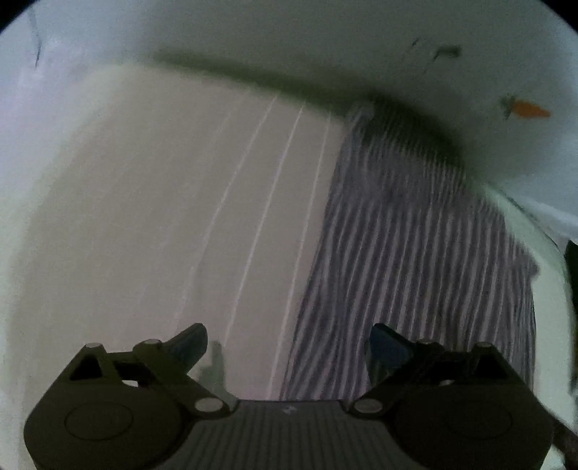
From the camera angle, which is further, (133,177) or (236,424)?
(133,177)

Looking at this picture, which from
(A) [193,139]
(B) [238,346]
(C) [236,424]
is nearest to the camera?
(C) [236,424]

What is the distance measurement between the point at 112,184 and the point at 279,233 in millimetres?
166

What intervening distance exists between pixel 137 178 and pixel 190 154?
58 mm

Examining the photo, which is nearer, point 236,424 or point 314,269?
point 236,424

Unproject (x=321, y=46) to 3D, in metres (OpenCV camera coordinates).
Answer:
(0.039, -0.247, 0.249)

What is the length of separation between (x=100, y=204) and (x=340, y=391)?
0.833 feet

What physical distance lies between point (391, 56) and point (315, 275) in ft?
0.858

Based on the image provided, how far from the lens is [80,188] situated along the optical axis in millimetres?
193

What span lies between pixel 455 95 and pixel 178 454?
1.238 ft

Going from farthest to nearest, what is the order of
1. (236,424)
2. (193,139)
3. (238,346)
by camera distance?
(193,139) → (238,346) → (236,424)

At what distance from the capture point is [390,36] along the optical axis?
0.204 meters

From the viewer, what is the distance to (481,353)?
2.97 inches

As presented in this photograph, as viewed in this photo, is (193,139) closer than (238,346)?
No

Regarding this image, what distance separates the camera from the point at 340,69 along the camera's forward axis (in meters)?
0.276

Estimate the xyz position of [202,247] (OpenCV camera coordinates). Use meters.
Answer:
(-0.070, -0.006, 0.209)

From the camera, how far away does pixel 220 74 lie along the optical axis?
31.2cm

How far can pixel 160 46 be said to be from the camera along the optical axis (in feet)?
0.896

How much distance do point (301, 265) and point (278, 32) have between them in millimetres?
276

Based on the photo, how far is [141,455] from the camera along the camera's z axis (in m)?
0.037

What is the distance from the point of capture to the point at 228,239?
218 mm

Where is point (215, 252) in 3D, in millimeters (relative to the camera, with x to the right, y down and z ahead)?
(-59, -2, 211)

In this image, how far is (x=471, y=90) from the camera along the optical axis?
0.218m
